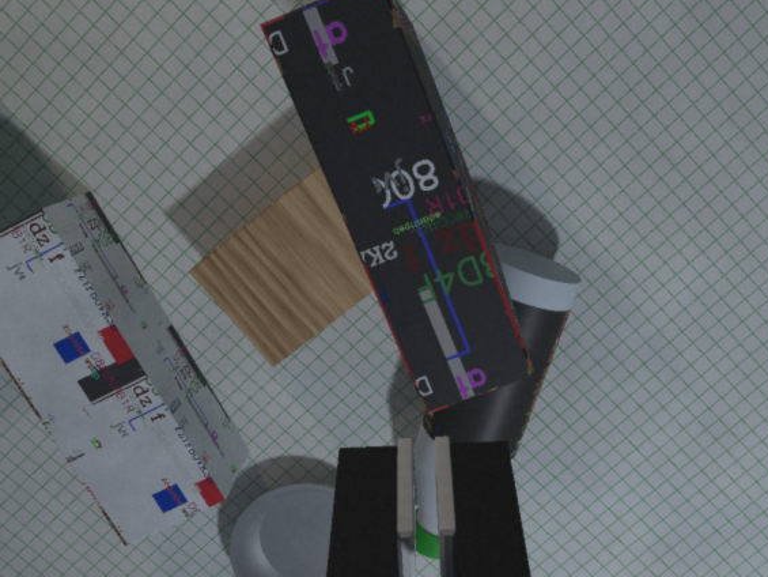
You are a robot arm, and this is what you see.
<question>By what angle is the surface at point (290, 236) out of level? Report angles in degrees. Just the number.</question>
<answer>0</answer>
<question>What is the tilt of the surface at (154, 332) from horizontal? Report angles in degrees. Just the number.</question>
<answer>90</answer>
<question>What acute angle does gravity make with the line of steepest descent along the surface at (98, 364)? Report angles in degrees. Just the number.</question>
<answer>90</answer>
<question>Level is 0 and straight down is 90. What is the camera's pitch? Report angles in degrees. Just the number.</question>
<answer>73</answer>
